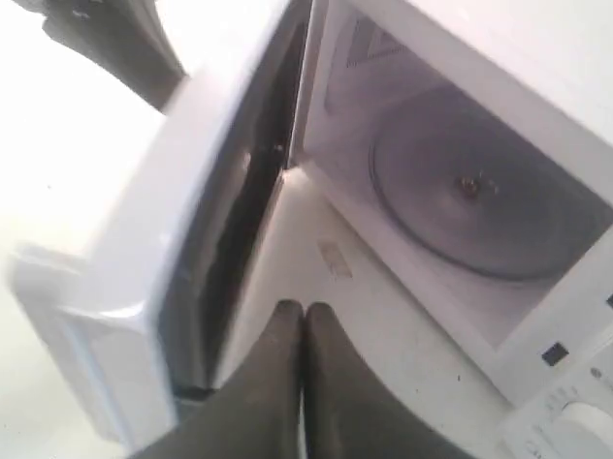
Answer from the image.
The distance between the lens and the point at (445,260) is 407 mm.
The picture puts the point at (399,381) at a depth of 442 mm.
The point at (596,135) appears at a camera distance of 240 mm.
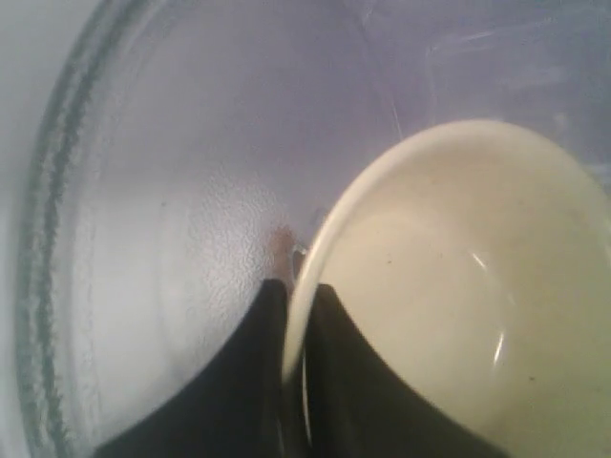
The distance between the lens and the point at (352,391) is 76 mm.
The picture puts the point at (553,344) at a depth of 166 mm.
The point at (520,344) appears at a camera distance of 171 mm.
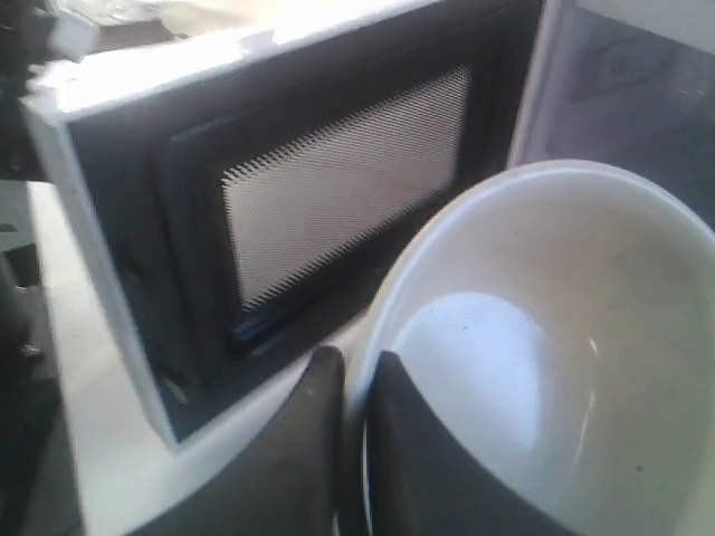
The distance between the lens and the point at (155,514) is 60 mm.
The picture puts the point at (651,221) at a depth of 163 mm.
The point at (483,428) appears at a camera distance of 168 mm.
